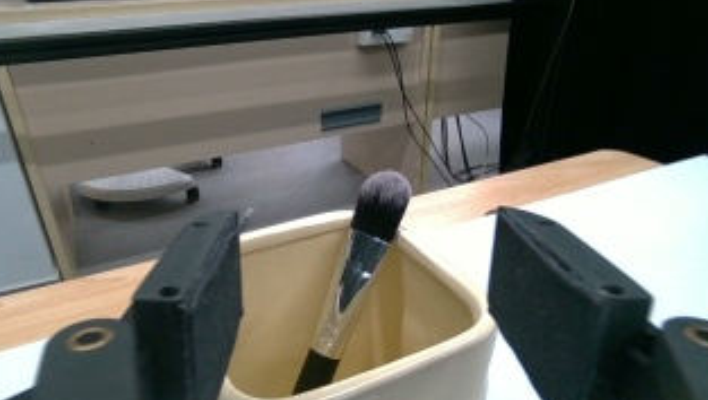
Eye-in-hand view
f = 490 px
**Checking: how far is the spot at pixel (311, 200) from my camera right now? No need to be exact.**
1.9 metres.

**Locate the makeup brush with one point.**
(358, 274)

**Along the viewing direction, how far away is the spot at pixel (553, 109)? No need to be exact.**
1.5 metres.

